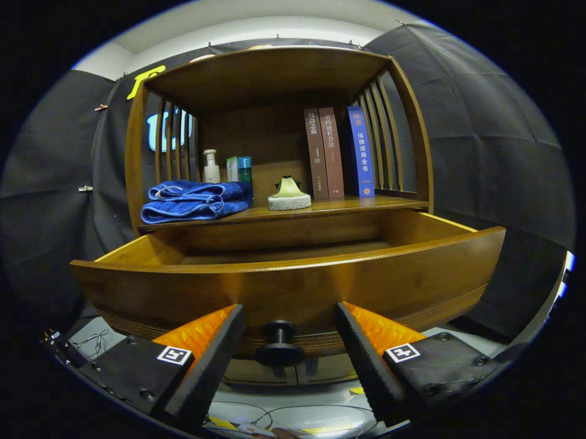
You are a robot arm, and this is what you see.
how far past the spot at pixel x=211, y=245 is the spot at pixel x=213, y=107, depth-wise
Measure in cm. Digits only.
6.7
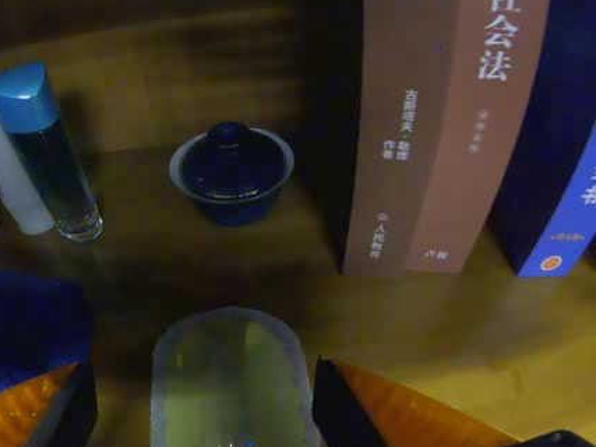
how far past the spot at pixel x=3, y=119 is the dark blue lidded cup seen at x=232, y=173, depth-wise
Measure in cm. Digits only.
5.7
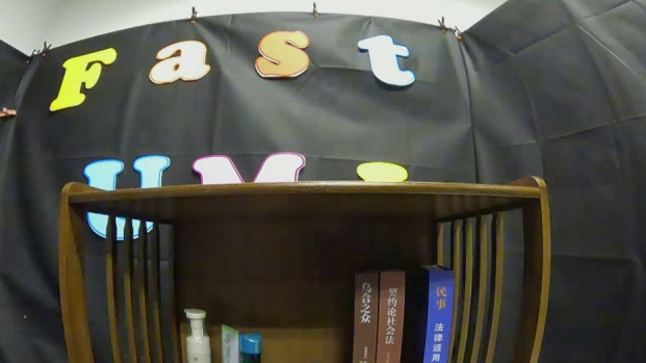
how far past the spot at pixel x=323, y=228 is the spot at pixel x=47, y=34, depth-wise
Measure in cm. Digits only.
51.6
